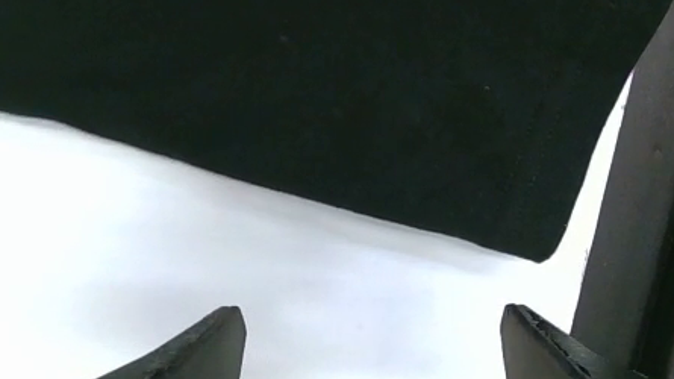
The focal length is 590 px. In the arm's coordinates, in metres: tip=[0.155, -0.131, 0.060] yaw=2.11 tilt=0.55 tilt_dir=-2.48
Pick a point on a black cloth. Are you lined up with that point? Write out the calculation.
Black cloth: pixel (411, 55)
Where the gripper would land: (381, 253)
Gap right in the picture ≈ 0.009 m
Gap up in the picture ≈ 0.063 m
Picture right, in the arm's axes = (cos(yaw), sin(yaw)) = (cos(2.11), sin(2.11)) = (-0.513, 0.858)
Picture up, in the arm's axes = (-sin(yaw), cos(yaw)) = (-0.858, -0.513)
Move = gap right · picture right + gap up · picture up = 0.009 · (-0.513, 0.858) + 0.063 · (-0.858, -0.513) = (-0.059, -0.025) m
Goal = tip + move = (0.155, -0.131) + (-0.059, -0.025) = (0.096, -0.156) m
Distance to move = √((-0.059)² + (-0.025)²) = 0.064 m
Lined up (within 0.02 m)? 0.064 ≥ 0.02, so no
